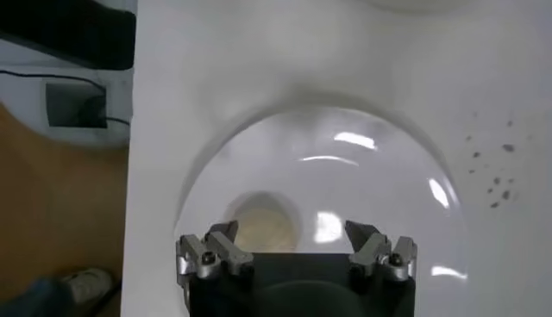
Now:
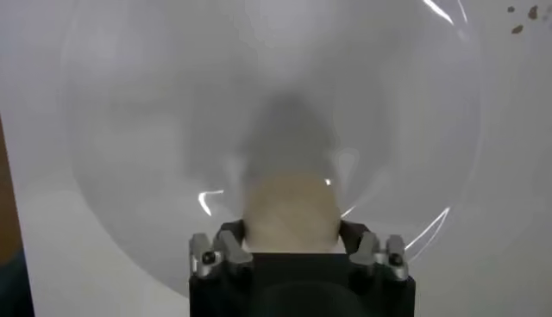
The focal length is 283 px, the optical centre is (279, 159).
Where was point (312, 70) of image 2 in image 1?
[347, 220]
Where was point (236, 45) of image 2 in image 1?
[296, 198]
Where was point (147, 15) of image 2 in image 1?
[240, 175]
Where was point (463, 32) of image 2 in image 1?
[456, 206]
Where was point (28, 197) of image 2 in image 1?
[130, 288]
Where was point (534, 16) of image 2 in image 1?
[506, 197]
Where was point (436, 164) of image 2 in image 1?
[431, 297]
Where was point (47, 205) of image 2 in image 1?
[142, 296]
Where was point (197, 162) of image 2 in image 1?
hidden
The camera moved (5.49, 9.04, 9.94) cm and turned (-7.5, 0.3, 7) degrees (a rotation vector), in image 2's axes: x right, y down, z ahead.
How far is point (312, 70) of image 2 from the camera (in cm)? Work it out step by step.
In image 1: (347, 220)
Lens distortion: small
Corrected for the turn = (347, 220) rotated by (7.5, -0.3, -7) degrees = (349, 174)
Disparity in y = 174 − 70 = 104 px
Pixels from centre = 174 − 159 = 15 px
Depth = (focal length × move down − pixels from centre × move ahead) ÷ disparity = (283 × 9.04 − 15 × 9.94) ÷ 104 = (2558.32 − 149.1) ÷ 104 = 2409.22 ÷ 104 = 23.2 cm
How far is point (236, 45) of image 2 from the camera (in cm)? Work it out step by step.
In image 1: (296, 198)
Lens distortion: small
Corrected for the turn = (296, 198) rotated by (7.5, -0.3, -7) degrees = (297, 159)
Disparity in y = 159 − 45 = 114 px
Pixels from centre = 159 − 159 = 0 px
Depth = (focal length × move down − pixels from centre × move ahead) ÷ disparity = (283 × 9.04 − 0 × 9.94) ÷ 114 = (2558.32 − 0) ÷ 114 = 2558.32 ÷ 114 = 22.4 cm
